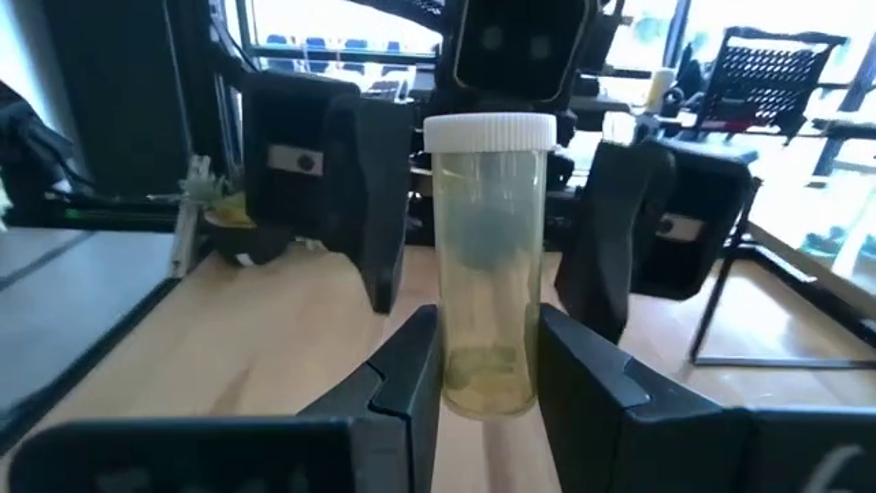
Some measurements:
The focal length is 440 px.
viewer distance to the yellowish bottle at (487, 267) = 9 cm
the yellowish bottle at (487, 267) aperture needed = 2 cm
